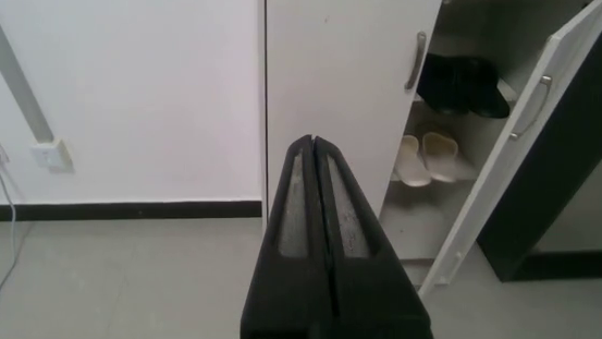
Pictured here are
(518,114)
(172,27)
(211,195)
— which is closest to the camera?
(518,114)

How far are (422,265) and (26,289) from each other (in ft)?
3.60

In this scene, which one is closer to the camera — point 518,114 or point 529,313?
point 518,114

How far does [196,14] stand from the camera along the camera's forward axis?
743 millimetres

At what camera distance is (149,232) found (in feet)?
3.55

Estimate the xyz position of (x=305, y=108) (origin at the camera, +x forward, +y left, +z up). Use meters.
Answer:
(0.588, -0.006, 0.100)

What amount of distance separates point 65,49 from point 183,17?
27.8 centimetres

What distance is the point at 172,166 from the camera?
1003 millimetres

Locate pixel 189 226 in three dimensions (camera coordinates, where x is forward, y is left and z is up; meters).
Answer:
(1.106, 0.350, -0.178)

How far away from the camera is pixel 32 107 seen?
83.2 centimetres

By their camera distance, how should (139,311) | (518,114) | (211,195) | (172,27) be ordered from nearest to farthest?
(518,114)
(172,27)
(139,311)
(211,195)

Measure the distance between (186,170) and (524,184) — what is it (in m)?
0.90

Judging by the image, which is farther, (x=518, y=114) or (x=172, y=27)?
(x=172, y=27)

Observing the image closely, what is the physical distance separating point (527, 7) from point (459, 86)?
19.0 centimetres

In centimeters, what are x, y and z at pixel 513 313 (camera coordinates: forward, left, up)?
(99.7, -57.3, -38.9)

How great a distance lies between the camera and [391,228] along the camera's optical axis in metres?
0.98

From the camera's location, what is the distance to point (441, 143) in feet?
2.90

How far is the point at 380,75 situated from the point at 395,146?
15.3 cm

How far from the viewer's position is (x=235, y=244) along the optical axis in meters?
1.07

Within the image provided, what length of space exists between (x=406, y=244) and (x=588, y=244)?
0.50 m

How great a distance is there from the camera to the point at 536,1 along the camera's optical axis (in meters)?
0.66

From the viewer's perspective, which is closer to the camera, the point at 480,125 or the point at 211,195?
the point at 480,125

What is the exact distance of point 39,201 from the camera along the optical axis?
104.5 cm
